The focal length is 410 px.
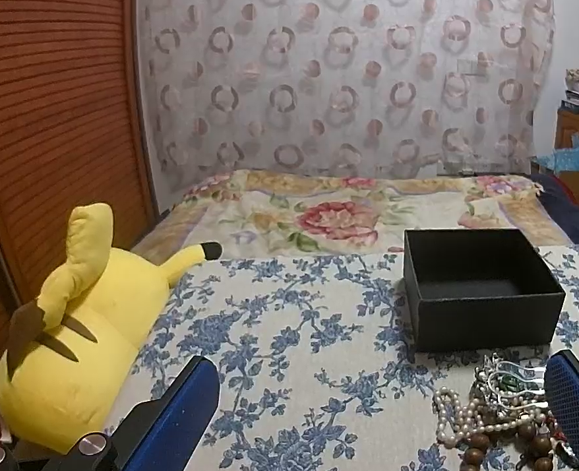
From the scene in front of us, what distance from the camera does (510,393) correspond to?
249mm

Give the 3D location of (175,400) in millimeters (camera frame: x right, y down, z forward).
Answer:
(-30, 40, 93)

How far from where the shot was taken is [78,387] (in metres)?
0.464

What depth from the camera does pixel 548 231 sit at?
1.043 meters

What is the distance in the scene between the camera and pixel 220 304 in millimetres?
424

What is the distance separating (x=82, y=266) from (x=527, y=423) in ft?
1.977

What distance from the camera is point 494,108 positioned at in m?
1.970

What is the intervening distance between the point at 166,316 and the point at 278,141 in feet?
6.233

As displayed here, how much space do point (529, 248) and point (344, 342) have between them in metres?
0.206

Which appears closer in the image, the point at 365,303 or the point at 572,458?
the point at 572,458

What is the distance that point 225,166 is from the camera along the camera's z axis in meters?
2.301

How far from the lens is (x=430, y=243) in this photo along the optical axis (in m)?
0.403

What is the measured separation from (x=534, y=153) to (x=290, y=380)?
2.275 m

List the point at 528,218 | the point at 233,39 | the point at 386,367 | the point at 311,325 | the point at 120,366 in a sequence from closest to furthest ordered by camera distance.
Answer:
the point at 386,367 → the point at 311,325 → the point at 120,366 → the point at 528,218 → the point at 233,39

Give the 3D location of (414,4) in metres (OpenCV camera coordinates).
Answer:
(0.595, -1.228, 1.823)

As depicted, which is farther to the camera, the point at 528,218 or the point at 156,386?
the point at 528,218

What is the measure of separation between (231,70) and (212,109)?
0.240m

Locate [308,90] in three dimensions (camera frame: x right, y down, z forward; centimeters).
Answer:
(7.7, -77.5, 208.2)

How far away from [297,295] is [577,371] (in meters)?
0.349

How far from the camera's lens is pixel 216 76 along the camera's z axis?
209.2cm

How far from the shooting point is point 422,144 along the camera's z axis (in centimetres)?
213.7

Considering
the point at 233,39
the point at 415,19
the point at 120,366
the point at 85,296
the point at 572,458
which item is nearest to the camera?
the point at 572,458

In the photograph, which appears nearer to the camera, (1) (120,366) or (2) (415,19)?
(1) (120,366)
